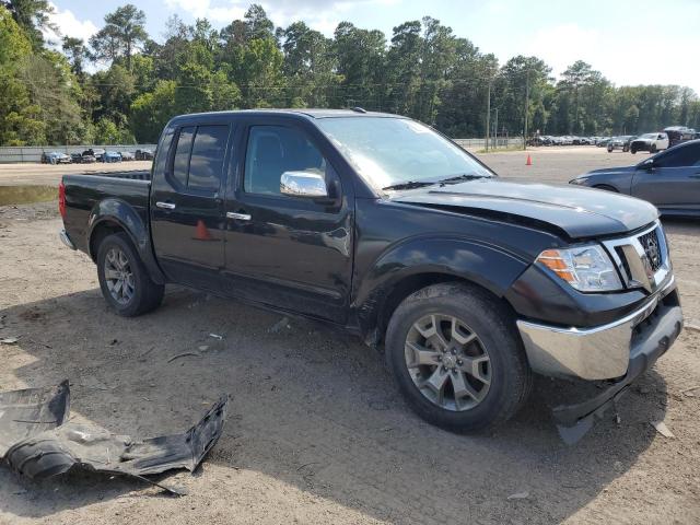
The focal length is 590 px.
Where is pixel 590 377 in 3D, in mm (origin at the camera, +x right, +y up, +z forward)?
(1235, -594, 3037)

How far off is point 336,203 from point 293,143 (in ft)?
2.22

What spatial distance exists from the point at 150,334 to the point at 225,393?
158cm

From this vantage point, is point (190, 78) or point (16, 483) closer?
point (16, 483)

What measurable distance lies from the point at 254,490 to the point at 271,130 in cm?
254

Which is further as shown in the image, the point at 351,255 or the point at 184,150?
the point at 184,150

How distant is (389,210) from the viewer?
3645 mm

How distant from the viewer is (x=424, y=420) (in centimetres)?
362

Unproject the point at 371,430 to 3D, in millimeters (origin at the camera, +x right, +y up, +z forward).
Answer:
(130, -1021, 3590)

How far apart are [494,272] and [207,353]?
269cm

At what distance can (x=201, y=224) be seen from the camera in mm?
4730

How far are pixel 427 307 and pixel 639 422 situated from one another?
4.83 feet

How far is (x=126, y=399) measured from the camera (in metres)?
4.06

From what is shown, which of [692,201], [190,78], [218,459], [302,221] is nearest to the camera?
[218,459]

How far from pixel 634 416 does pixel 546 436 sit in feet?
2.05

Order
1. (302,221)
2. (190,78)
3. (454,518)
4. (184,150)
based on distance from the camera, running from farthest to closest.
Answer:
(190,78)
(184,150)
(302,221)
(454,518)

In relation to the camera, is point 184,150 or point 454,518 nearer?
point 454,518

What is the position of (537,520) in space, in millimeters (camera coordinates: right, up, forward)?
(870, -1195, 2738)

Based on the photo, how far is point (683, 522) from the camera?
271cm

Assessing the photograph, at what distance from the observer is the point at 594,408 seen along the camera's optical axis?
10.0ft

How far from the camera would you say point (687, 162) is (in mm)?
9898

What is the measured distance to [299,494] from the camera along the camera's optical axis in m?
2.98

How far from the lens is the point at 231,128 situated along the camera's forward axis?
4621 mm
